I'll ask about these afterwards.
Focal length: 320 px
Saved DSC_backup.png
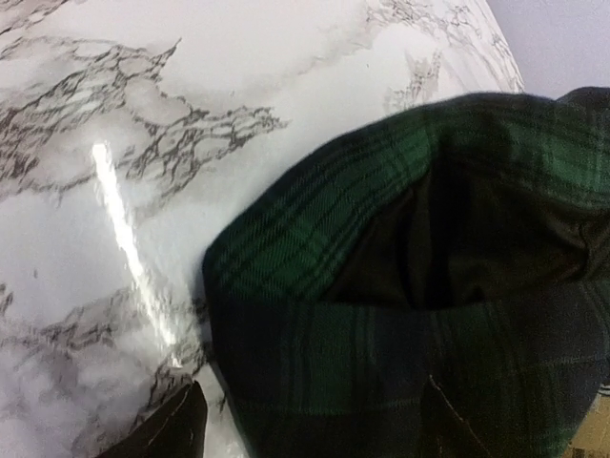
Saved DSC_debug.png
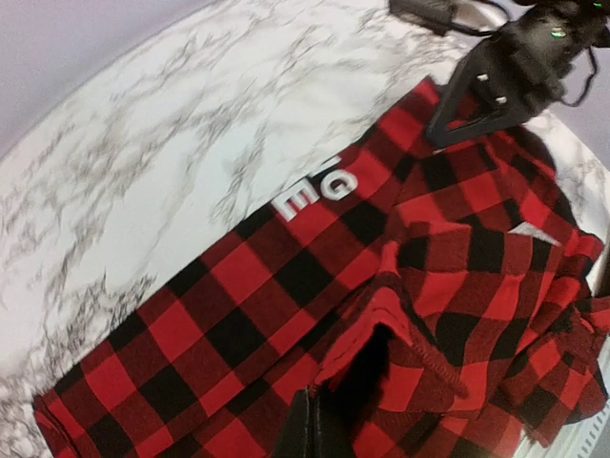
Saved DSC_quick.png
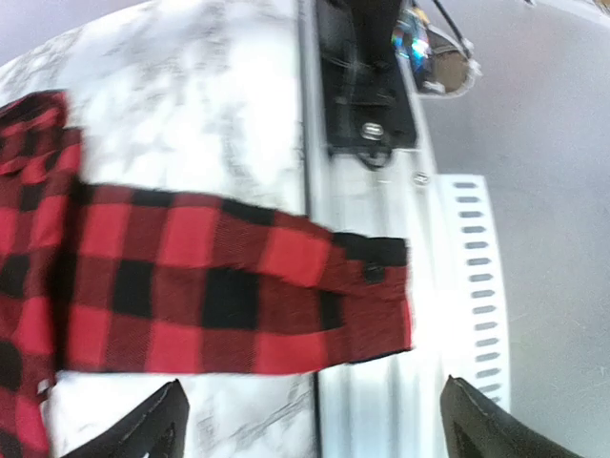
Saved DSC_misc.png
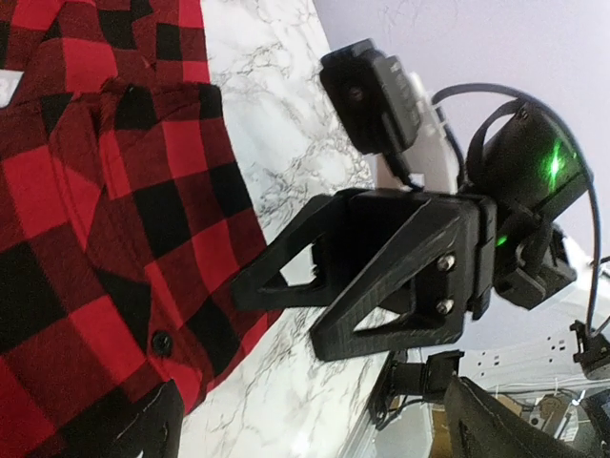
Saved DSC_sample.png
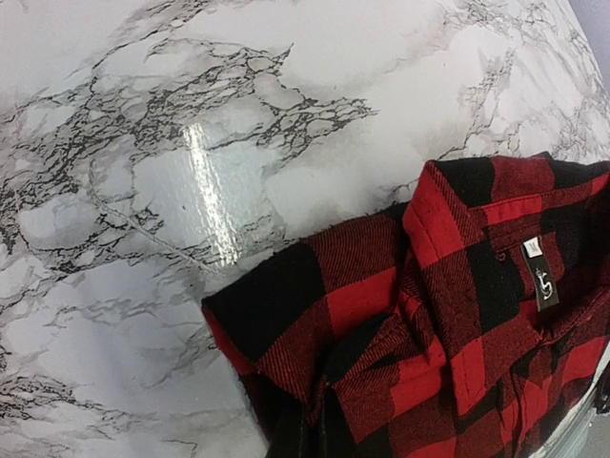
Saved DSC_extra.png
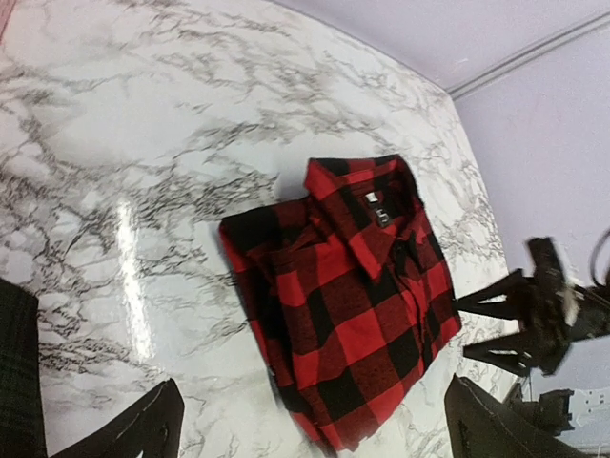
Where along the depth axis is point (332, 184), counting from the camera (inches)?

10.1 in

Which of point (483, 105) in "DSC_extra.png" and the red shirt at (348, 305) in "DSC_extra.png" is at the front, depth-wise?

The red shirt at (348, 305) in "DSC_extra.png"

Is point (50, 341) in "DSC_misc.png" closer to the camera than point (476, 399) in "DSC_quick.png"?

Nope

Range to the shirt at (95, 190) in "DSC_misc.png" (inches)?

5.3 in

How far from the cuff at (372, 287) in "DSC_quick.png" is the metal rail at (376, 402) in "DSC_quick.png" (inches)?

2.8 in

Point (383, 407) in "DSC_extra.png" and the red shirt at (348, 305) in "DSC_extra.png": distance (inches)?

3.8 in

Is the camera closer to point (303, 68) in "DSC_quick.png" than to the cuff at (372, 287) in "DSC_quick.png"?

Nope

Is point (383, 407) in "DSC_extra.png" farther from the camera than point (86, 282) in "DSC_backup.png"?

Yep

